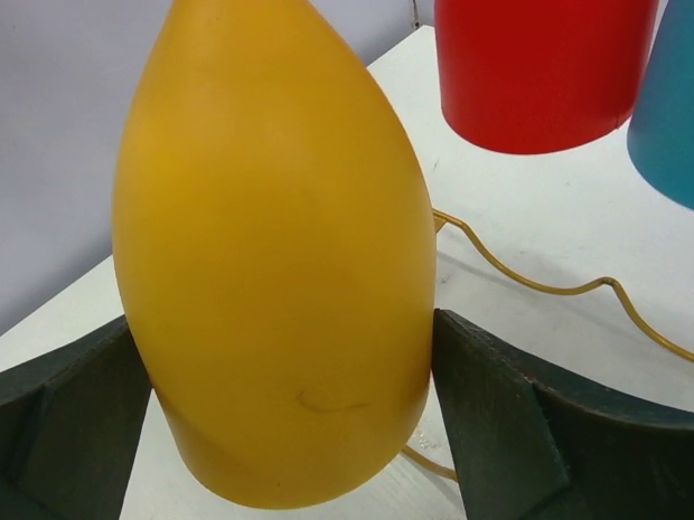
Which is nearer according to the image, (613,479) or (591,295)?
(613,479)

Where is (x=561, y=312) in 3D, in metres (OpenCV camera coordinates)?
(0.146, 0.036, 0.345)

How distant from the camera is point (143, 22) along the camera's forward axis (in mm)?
427

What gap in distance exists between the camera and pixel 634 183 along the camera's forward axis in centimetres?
39.9

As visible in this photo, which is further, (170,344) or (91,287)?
(91,287)

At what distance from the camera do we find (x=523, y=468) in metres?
0.092

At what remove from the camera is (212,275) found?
8.3 cm

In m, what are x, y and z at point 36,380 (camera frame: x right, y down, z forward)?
(-0.056, 0.022, 0.083)

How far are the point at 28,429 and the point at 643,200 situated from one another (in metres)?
0.423

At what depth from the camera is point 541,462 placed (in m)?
0.085

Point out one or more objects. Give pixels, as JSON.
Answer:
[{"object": "yellow glass", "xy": [270, 238]}]

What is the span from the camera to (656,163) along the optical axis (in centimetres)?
19.0

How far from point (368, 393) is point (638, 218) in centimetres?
35.6

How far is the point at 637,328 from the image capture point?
327 millimetres

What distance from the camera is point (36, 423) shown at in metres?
0.075

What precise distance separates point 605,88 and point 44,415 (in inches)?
8.72

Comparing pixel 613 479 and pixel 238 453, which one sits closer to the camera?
pixel 613 479

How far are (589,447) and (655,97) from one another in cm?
15.8
